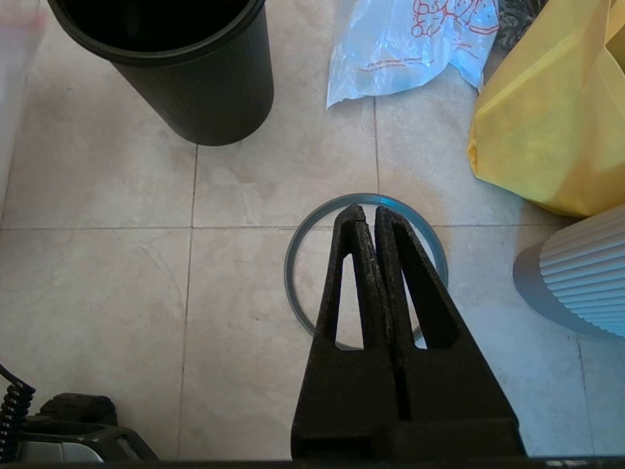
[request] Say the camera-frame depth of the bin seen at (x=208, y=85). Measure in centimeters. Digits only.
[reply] 52.6
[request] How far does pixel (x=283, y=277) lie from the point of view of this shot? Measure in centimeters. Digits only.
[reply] 66.3
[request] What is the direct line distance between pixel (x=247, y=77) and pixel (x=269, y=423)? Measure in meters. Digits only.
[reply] 0.493
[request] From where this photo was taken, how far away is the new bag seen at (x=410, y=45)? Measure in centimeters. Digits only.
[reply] 65.9
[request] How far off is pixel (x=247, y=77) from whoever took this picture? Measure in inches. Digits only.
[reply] 22.2
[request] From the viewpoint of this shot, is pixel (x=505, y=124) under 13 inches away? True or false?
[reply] False
